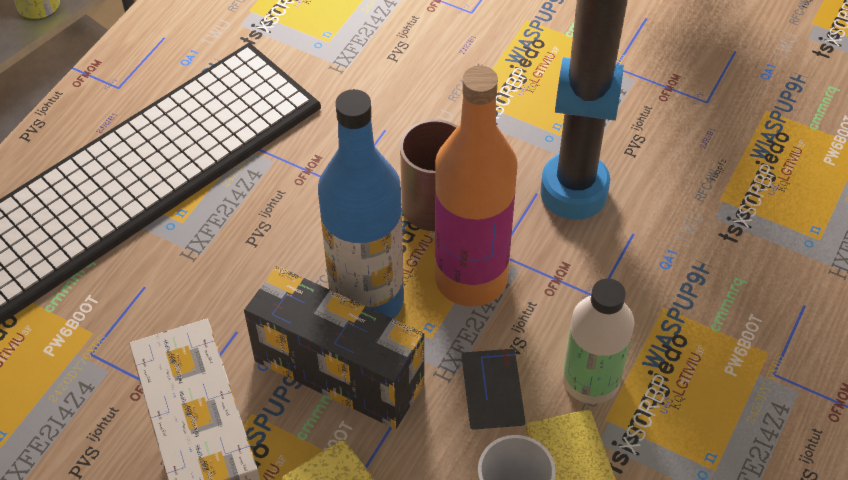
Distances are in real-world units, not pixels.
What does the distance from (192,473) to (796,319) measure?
65.0 cm

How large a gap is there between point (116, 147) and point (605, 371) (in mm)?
598

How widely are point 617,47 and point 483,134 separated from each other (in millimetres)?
146

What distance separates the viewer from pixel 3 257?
1357 millimetres

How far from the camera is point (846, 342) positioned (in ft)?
4.308

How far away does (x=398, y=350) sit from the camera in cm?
119.9

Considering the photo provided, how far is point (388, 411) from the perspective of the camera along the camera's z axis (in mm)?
1235

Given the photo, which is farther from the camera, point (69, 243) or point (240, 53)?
point (240, 53)

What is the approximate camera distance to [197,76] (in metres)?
1.508

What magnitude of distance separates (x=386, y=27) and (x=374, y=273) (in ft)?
1.427

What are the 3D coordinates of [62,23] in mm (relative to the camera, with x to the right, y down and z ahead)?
(-608, -364, 2198)

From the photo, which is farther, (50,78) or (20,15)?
(50,78)

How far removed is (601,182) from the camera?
1389 millimetres

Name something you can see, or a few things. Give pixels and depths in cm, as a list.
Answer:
- card [493, 389]: 128.2 cm
- bottle [362, 213]: 117.0 cm

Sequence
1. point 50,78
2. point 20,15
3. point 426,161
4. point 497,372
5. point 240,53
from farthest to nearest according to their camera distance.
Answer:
point 50,78, point 20,15, point 240,53, point 426,161, point 497,372

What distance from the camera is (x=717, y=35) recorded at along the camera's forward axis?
1.562 metres

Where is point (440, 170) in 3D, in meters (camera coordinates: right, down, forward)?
(0.015, -0.064, 1.199)

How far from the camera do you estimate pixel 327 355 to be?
1.209m
